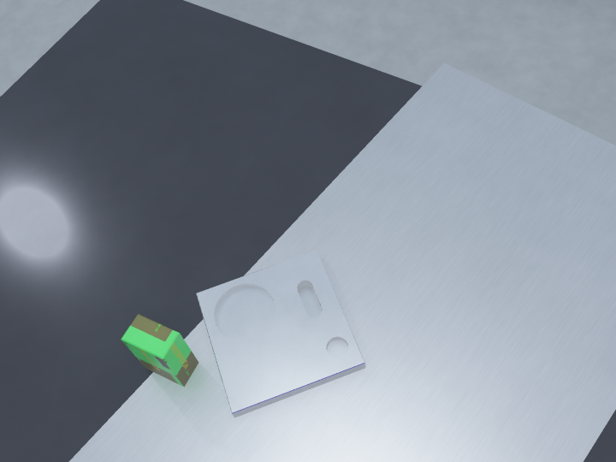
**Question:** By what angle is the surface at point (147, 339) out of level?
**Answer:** 0 degrees.

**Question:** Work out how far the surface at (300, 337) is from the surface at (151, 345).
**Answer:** 4 in.

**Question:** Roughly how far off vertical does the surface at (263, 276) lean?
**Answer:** 90 degrees.

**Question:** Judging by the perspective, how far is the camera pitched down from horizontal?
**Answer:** 58 degrees.

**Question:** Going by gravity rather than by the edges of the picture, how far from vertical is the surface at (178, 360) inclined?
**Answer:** 0 degrees.

